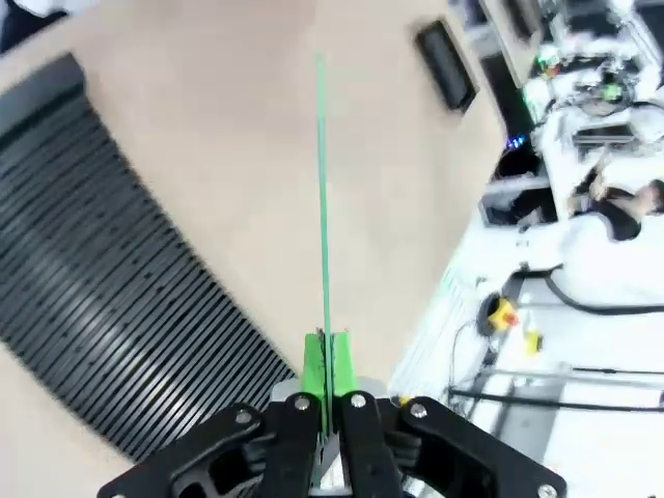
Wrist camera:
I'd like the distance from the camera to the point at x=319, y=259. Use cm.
44.8 cm.

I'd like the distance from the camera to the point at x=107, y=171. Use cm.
26.1 cm.

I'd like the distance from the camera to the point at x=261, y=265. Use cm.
39.2 cm.

